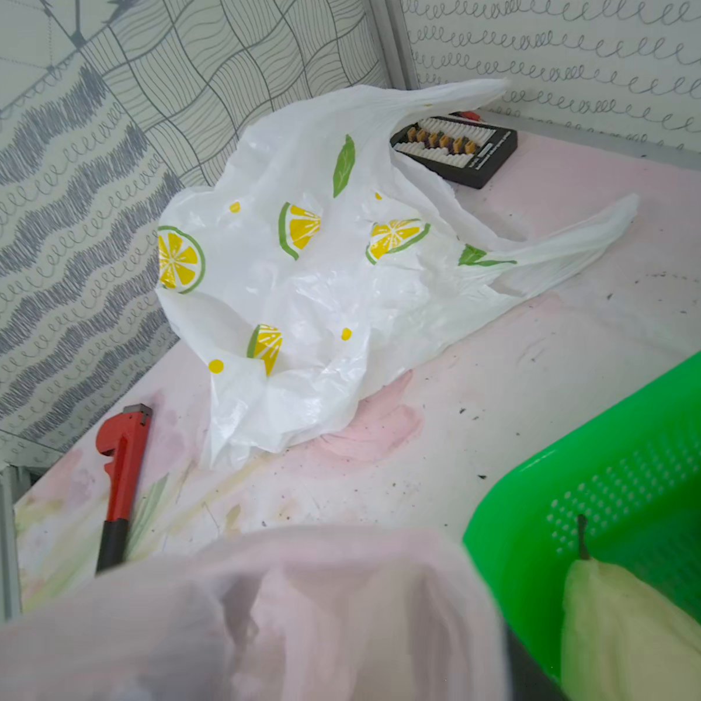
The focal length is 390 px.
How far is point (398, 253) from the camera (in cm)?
31.8
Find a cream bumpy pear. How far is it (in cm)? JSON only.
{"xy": [637, 651], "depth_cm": 16.2}
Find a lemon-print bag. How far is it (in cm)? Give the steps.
Position in the image: (329, 266)
Edge pixels: (275, 112), (436, 354)
Apparent size = √((436 - 275)² + (354 - 112)²) = 291 px
True size ≈ 28.0 cm
Distance = focal length · true size / apparent size = 390 · 28.0 / 291 = 37.5 cm
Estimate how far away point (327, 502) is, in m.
0.32
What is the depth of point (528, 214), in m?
0.38
